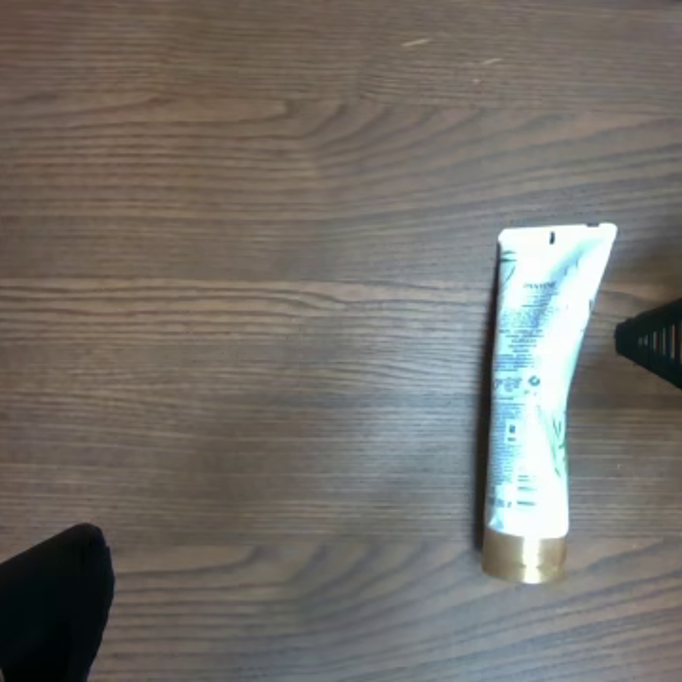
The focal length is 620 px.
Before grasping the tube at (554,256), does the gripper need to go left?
No

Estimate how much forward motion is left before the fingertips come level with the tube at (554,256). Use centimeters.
29 cm

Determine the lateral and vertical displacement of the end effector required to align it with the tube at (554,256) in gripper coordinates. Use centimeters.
8 cm right, 5 cm down

